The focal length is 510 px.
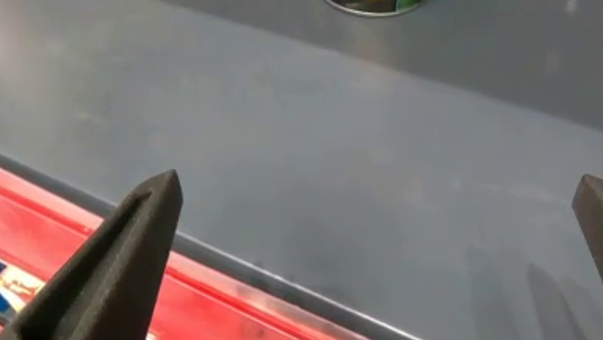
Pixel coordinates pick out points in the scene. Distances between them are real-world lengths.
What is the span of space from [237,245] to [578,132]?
0.155m

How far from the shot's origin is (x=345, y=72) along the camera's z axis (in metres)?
0.251

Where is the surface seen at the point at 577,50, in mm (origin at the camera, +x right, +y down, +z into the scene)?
(141, -61, 254)

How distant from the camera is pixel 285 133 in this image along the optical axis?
226 millimetres

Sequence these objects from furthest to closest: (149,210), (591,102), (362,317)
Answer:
1. (591,102)
2. (362,317)
3. (149,210)

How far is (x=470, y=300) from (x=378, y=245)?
38 millimetres

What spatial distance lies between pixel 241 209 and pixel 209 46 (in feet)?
0.339

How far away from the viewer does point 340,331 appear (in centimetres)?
16.9

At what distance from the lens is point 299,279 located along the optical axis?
180mm

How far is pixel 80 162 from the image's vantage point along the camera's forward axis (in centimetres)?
22.2

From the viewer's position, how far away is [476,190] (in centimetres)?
20.0

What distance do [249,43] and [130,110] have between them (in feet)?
0.228

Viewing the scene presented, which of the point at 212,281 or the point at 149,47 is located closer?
the point at 212,281

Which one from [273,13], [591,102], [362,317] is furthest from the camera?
[273,13]

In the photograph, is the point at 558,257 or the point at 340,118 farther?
the point at 340,118

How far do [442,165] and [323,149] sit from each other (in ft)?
0.166

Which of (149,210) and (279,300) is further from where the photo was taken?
(279,300)

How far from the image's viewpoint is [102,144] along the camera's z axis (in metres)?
0.227

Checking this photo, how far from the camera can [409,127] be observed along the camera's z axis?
0.739 ft

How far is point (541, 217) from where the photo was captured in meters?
0.190

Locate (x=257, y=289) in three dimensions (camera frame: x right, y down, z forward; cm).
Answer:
(-1.5, 4.2, 18.0)

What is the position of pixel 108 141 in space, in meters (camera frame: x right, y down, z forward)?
(-0.082, -0.012, 0.228)

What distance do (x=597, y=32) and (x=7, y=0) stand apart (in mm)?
319
